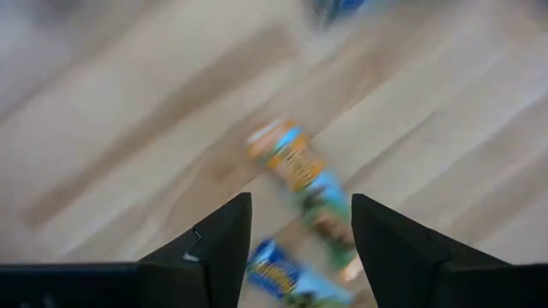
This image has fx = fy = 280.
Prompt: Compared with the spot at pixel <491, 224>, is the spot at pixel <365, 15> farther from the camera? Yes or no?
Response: no

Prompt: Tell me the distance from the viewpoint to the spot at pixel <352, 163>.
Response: 227 mm

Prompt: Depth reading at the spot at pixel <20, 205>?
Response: 200 mm

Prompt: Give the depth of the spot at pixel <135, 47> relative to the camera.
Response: 192 mm

